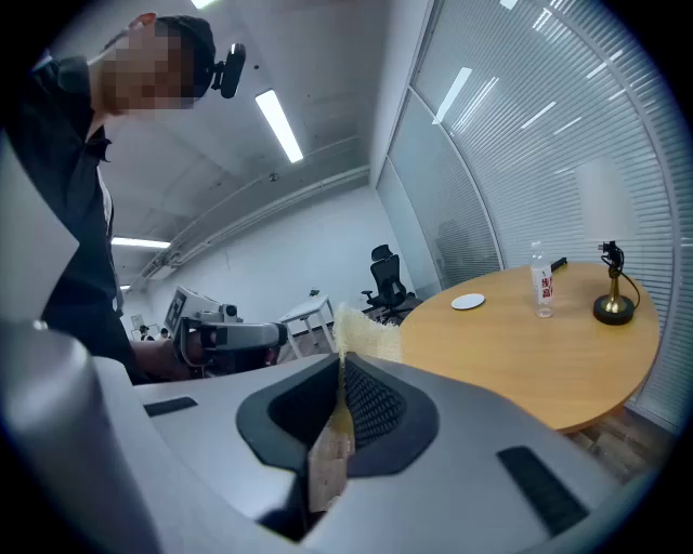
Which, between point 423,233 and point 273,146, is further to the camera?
point 273,146

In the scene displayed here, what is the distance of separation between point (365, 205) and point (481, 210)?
251.7 centimetres

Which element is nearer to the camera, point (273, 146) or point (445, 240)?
point (445, 240)

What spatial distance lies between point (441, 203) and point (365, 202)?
203.9 centimetres

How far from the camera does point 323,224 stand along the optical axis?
3.321 metres

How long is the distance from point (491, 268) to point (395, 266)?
1.354m

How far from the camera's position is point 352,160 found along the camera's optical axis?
2920mm

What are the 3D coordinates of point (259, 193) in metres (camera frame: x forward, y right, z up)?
(3.105, -1.928, 1.798)

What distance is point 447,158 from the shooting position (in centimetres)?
104.1

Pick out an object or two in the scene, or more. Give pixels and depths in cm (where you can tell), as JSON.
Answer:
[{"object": "sponge", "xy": [363, 333]}, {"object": "plate", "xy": [468, 303], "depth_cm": 62.7}]

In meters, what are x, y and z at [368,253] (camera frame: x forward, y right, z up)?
(3.289, 0.432, 0.438)

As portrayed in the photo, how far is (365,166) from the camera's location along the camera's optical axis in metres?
2.723

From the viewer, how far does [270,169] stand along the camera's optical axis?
9.681 ft

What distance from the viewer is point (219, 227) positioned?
10.610 ft

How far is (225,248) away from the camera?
3.556 m

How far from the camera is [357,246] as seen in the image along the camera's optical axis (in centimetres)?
329.6

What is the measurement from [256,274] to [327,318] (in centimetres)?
197.7
